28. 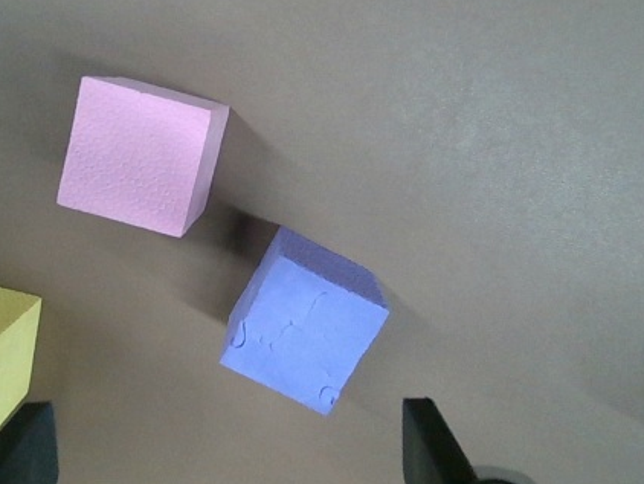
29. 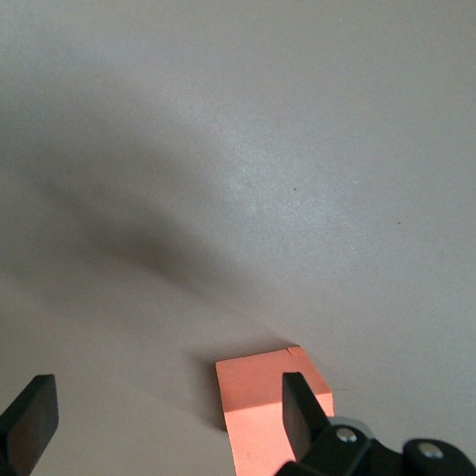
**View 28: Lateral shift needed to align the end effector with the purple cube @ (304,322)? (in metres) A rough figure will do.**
right: 0.03 m

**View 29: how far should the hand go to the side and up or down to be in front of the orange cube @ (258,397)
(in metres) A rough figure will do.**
right: 0.05 m / down: 0.04 m

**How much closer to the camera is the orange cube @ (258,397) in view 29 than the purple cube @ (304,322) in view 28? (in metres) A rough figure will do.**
0.05 m

